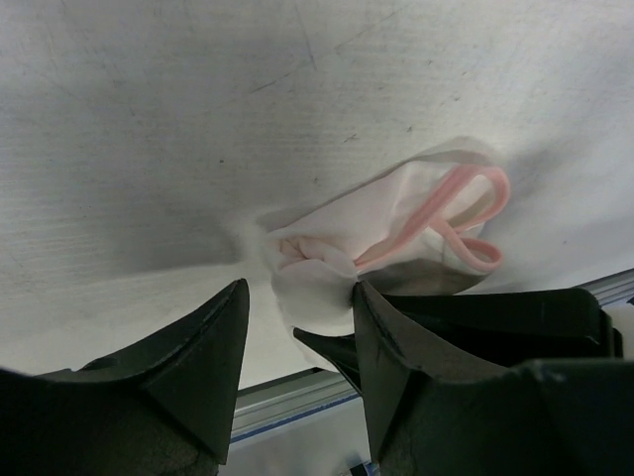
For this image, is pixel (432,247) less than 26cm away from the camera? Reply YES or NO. YES
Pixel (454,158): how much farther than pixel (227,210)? 3.1cm
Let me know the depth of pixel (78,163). 10.3cm
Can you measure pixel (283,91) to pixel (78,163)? 5.9cm
